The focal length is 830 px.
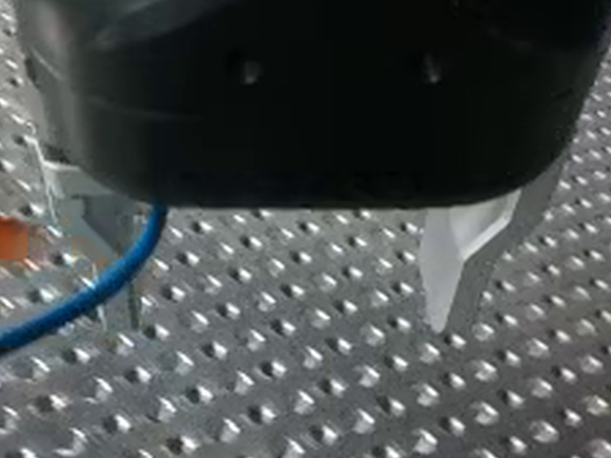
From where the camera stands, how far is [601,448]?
11.19 inches

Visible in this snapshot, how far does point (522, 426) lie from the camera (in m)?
0.28

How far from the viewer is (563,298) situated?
1.118 ft

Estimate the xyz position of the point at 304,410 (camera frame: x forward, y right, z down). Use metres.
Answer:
(0.259, 0.000, 0.057)

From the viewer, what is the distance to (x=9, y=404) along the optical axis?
228 mm

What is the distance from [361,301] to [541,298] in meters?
0.08

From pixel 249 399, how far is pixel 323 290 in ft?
0.22

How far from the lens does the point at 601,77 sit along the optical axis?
531 mm

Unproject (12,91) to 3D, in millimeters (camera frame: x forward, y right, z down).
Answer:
(350, -127, -60)

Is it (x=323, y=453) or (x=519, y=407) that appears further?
(x=519, y=407)

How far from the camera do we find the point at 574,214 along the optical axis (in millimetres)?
394

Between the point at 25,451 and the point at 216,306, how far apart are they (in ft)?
0.28

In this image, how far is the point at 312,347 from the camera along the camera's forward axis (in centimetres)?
27.9

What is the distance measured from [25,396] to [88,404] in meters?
0.02

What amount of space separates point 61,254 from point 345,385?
0.350 ft

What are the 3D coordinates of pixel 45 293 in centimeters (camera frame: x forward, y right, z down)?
(26.5, -8.6, 2.1)

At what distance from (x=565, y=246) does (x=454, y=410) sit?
12.6 centimetres

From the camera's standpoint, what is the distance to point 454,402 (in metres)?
0.28

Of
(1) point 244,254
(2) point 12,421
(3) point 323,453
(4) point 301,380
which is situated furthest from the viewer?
(1) point 244,254

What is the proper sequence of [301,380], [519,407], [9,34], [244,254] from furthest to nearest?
[9,34] → [244,254] → [519,407] → [301,380]

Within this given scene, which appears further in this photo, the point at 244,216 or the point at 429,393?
the point at 244,216

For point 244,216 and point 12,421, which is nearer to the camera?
point 12,421

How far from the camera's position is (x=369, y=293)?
312mm
